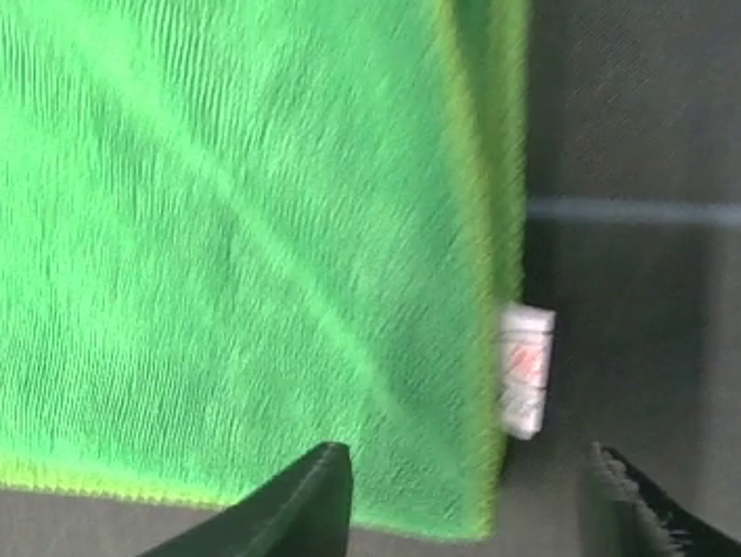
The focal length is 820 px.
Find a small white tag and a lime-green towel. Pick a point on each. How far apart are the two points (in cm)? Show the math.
Small white tag: at (526, 327), depth ≈ 15.6 cm
Lime-green towel: at (164, 139), depth ≈ 16.5 cm
Gap across the image ≈ 8.2 cm
Depth gap = 16.5 - 15.6 = 0.9 cm
Distance = √(gap across the image² + depth gap²) = √(8.2² + 0.9²) = 8.2 cm
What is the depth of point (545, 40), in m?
0.153
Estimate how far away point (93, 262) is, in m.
0.178
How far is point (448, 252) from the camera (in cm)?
15.3
